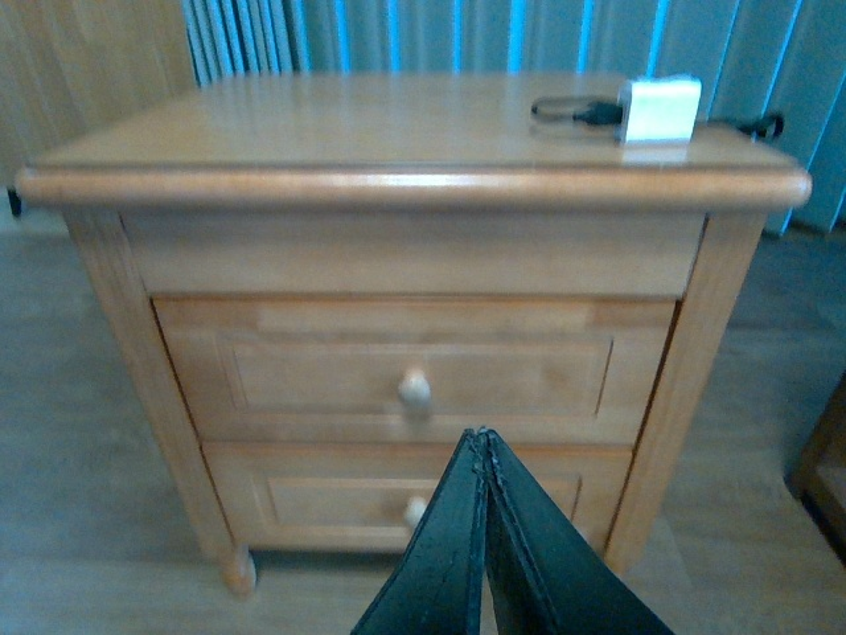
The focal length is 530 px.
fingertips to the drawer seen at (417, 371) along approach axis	0.251 m
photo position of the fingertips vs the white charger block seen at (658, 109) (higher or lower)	lower
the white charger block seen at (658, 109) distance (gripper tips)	0.317 m
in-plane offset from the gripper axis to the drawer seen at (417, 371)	0.014 m to the left, then 0.160 m down
